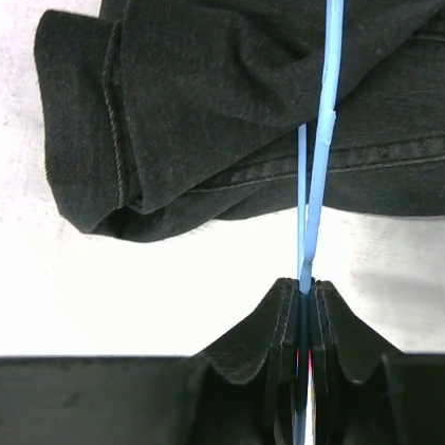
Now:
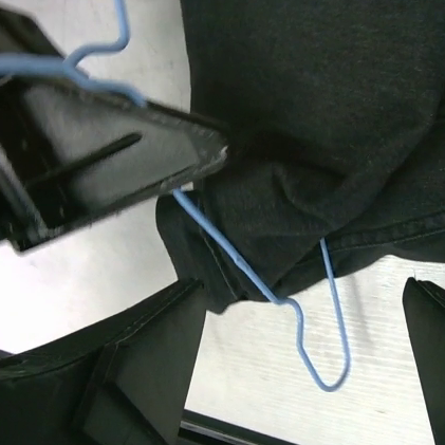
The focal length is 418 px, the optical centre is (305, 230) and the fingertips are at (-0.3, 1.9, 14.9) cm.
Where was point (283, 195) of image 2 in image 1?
[236, 55]
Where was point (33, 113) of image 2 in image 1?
out of view
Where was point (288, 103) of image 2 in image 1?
out of view
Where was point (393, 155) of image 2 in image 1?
[391, 29]
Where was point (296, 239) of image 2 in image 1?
[231, 129]
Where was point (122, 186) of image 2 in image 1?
out of view
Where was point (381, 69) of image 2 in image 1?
out of view
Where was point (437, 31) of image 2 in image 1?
out of view
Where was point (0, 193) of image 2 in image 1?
out of view
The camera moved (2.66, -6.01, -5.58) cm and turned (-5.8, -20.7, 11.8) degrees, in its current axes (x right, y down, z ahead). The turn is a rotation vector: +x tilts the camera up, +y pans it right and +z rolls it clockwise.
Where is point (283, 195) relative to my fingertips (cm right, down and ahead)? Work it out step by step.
In image 1: (236, 55)
Lens distortion: small
Without the rotation = (236, 55) rotated by (5.8, 20.7, -11.8) degrees = (347, 8)
Parallax in y = 8 − 195 = -187 px
Pixels from centre = 8 − 230 = -222 px
Depth = (focal length × move down − pixels from centre × move ahead) / parallax = (418 × (-6.01) − (-222) × (-5.58)) / (-187) = (-2512.18 − 1238.76) / (-187) = -3750.94 / (-187) = 20.1 cm
Right of the camera = (x − centre x) × depth / focal length = (283 − 305) × 20.1 / 418 = -1.1 cm
Down from the camera = (y − centre y) × depth / focal length = (195 − 230) × 20.1 / 418 = -1.7 cm
Offset = (right, down, depth) − fingertips = (-1.1, -1.7, 20.1) − (-0.3, 1.9, 14.9) = (-0.8, -3.6, 5.2) cm
Is that point where the fingertips would close? no
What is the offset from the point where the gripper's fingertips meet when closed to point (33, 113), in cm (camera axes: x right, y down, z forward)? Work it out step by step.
In image 1: out of view, so can't triangulate
Depth by eye ≈ 16.3 cm
Right of the camera ≈ -10.8 cm
Down from the camera ≈ -4.6 cm
Offset = (right, down, depth) − fingertips = (-10.8, -4.6, 16.3) − (-0.3, 1.9, 14.9) = (-10.5, -6.5, 1.4) cm
Is that point where the fingertips would close? no
